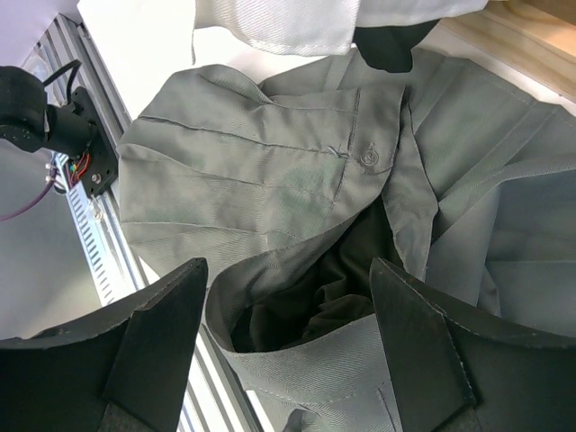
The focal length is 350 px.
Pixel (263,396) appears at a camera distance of 29 centimetres.
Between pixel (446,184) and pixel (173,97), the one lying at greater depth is pixel (173,97).
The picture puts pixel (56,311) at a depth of 52 centimetres.
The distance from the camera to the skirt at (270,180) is 34 centimetres.
